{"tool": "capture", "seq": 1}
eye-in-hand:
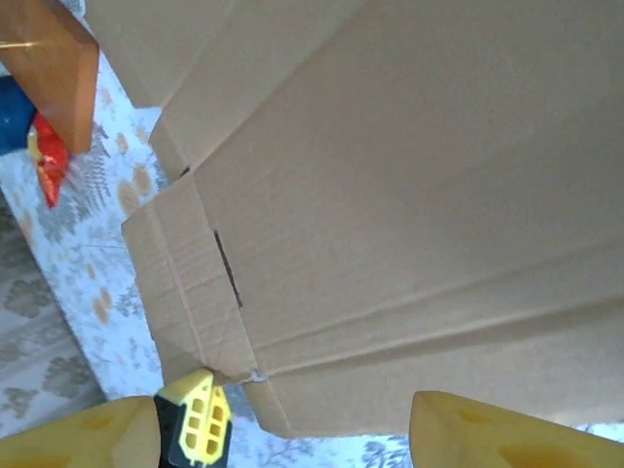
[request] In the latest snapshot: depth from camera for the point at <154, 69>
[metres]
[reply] I'd estimate 0.347 m.
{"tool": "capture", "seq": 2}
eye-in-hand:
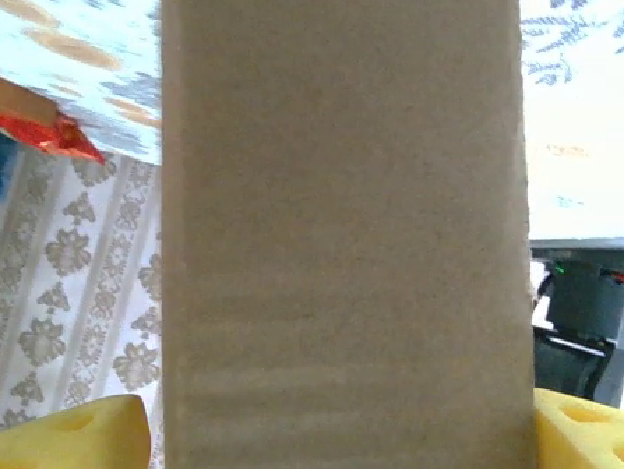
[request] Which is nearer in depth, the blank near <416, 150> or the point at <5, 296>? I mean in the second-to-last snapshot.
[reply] It's the blank near <416, 150>.
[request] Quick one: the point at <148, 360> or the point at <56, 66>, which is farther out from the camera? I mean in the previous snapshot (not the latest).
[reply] Looks like the point at <148, 360>.
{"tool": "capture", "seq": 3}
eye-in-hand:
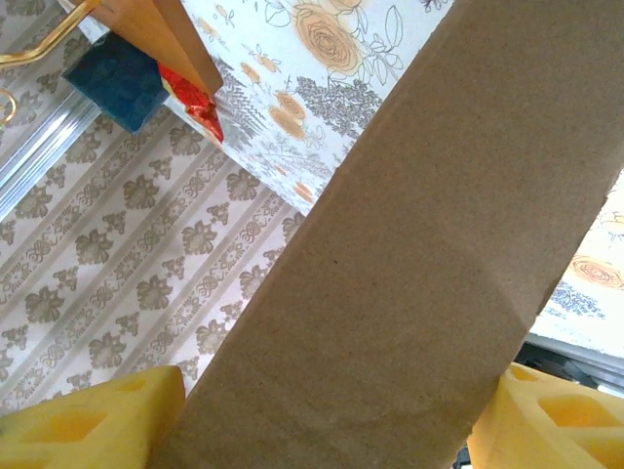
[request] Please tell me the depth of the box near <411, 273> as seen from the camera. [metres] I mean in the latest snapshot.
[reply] Somewhere near 0.074 m.
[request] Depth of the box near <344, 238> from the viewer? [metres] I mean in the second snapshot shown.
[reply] I'd say 0.075 m.
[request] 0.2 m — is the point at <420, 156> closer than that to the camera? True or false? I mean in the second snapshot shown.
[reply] True
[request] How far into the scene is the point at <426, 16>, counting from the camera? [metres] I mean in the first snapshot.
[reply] Maybe 0.223 m.
